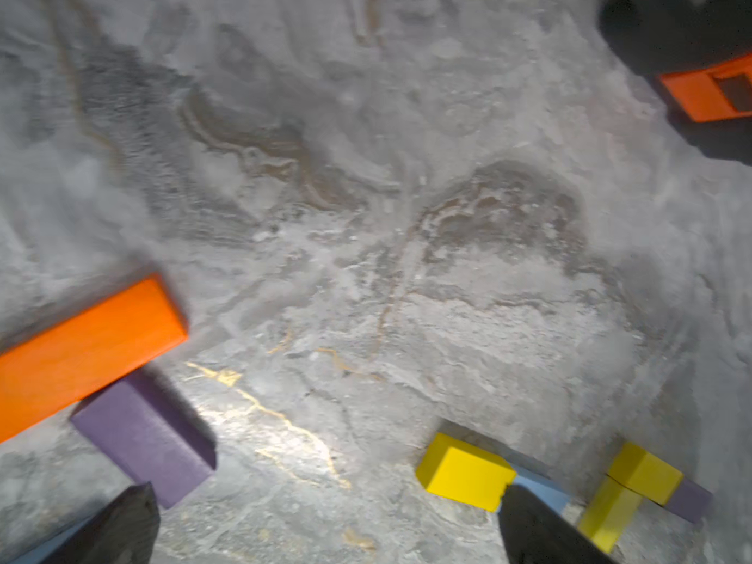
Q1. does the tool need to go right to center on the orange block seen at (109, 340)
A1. Nope.

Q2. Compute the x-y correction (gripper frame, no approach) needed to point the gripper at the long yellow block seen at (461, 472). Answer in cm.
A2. 8.0 centimetres to the right; 9.5 centimetres down.

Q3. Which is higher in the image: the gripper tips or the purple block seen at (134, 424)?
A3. The purple block seen at (134, 424).

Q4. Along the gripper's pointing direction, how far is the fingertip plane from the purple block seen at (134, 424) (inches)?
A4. 2.2 inches.

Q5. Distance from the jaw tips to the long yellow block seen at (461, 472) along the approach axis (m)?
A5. 0.089 metres.

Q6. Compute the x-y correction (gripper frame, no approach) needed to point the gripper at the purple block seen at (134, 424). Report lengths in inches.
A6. 3.3 inches to the left; 1.1 inches down.

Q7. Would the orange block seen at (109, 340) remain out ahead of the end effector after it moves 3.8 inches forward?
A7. Nope.

